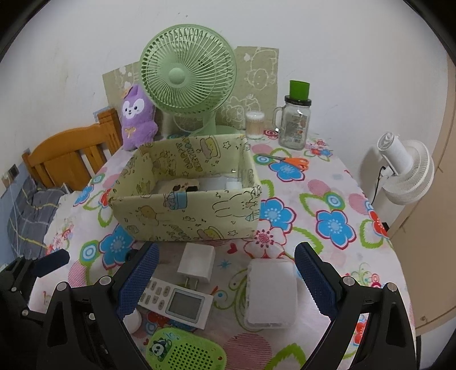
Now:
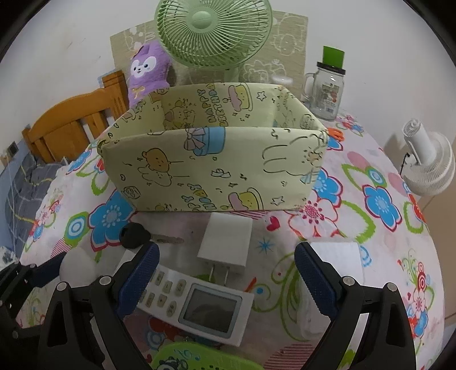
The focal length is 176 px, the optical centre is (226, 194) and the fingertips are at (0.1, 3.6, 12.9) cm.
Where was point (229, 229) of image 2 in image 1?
[197, 254]
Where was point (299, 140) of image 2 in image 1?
[236, 196]
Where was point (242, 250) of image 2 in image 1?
[206, 268]
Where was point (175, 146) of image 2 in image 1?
[158, 204]
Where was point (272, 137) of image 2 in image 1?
[217, 197]
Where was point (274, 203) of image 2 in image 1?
[231, 235]
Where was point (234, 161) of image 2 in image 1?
[196, 211]
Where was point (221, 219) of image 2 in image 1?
[192, 247]
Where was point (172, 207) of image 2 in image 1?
[161, 239]
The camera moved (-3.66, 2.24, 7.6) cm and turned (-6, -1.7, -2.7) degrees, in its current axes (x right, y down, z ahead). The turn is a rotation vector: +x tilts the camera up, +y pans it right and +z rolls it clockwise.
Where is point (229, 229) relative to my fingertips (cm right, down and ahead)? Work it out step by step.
Same point in image 1: (197, 254)
Lens distortion: too large to triangulate
Estimated depth ≈ 15.0 cm
Right of the camera = (x − centre x) × depth ÷ focal length = (229 − 226) × 15.0 ÷ 176 = 0.3 cm
Down from the camera = (y − centre y) × depth ÷ focal length = (229 − 194) × 15.0 ÷ 176 = 3.0 cm
Offset = (right, down, depth) − fingertips = (0.3, 3.0, 15.0) − (0.1, 3.6, 12.9) = (0.2, -0.6, 2.1) cm
Between the fingers? no
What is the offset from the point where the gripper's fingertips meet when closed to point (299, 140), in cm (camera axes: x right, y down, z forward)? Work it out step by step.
Same point in image 1: (236, 196)
Lens distortion: too large to triangulate
Estimated depth ≈ 11.6 cm
Right of the camera ≈ 5.3 cm
Down from the camera ≈ -4.0 cm
Offset = (right, down, depth) − fingertips = (5.3, -4.0, 11.6) − (0.1, 3.6, 12.9) = (5.2, -7.6, -1.3) cm
Between the fingers? no
